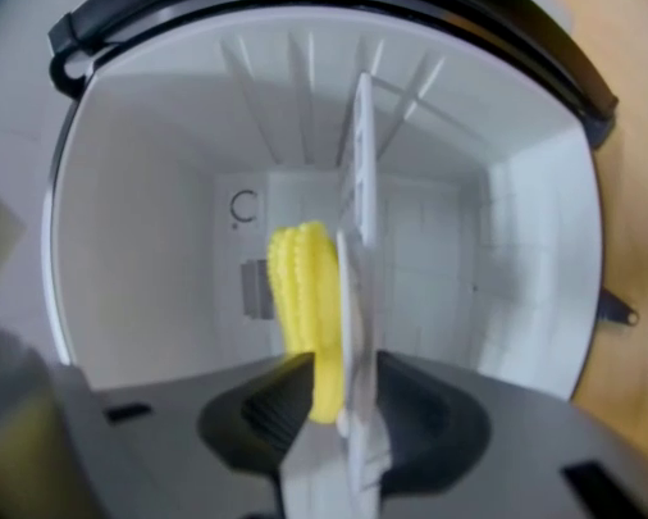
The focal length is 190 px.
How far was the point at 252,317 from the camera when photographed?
0.879 feet

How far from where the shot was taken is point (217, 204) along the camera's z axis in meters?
0.254

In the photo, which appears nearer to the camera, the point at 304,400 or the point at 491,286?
the point at 304,400

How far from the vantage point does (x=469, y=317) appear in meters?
0.251

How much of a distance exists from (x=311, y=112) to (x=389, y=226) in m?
0.182

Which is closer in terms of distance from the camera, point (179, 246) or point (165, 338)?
point (165, 338)

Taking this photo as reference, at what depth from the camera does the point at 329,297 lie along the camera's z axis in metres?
0.111

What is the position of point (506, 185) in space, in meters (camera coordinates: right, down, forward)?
(0.226, -0.095, 0.174)

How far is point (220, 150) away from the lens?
0.614ft

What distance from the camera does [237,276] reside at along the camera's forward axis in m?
0.265

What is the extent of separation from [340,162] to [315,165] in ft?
0.114

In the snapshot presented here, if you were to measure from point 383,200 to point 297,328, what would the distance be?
221mm

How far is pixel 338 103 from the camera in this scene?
0.414ft

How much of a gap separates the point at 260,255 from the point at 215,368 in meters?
0.170

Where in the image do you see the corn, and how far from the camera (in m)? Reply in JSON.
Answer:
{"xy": [300, 296], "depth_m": 0.097}

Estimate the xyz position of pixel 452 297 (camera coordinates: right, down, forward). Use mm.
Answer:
(209, 63, 274)

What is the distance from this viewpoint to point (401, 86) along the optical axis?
0.102 m
